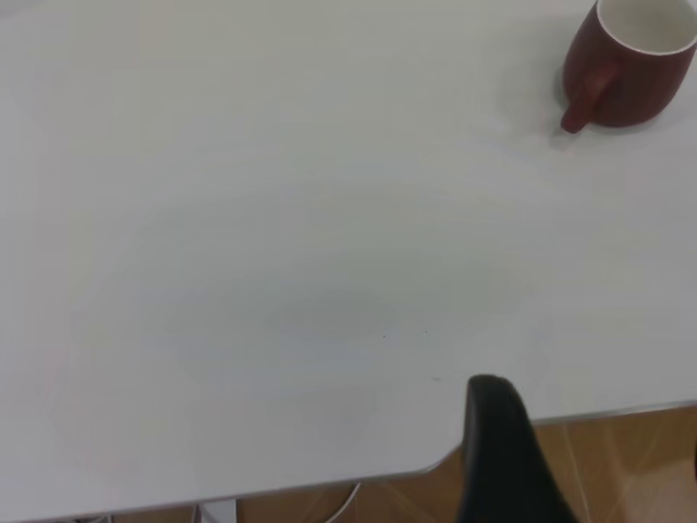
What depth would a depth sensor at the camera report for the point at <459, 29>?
It's roughly 624 mm from the lens.
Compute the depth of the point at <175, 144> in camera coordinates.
Roughly 571 mm from the viewpoint.
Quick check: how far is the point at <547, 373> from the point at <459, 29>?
It's about 332 mm.
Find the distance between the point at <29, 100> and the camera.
I'd say 592 mm.
